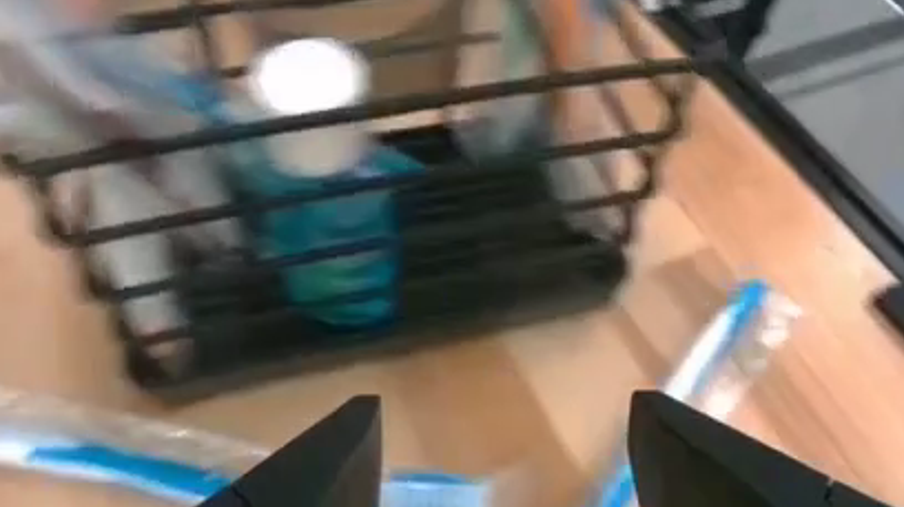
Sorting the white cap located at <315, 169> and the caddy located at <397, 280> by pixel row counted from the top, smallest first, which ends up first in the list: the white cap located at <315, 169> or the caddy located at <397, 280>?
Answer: the white cap
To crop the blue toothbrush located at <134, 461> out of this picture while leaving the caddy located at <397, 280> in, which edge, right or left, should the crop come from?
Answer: left
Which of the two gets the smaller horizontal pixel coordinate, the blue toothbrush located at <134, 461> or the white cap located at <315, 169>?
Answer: the blue toothbrush
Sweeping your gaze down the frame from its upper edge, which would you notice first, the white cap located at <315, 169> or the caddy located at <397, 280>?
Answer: the white cap
